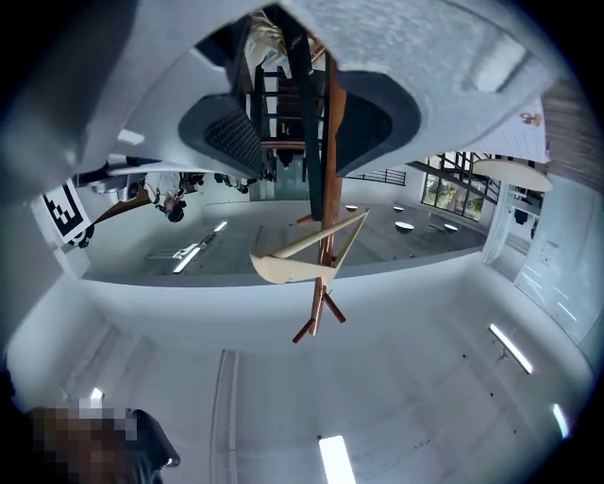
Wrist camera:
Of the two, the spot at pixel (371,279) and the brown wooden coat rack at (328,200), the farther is the spot at pixel (371,279).
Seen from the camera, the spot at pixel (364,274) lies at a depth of 1.5 m.
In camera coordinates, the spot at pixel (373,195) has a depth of 6.0 m.
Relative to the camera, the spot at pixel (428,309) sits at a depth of 2.1 m.
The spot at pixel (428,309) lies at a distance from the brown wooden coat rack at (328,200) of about 3.4 m.
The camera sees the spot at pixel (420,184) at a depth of 5.3 m.
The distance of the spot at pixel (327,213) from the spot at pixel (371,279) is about 1.5 m.
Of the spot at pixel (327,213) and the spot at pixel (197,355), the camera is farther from the spot at pixel (197,355).
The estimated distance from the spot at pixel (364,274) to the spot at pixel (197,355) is 2.7 m.
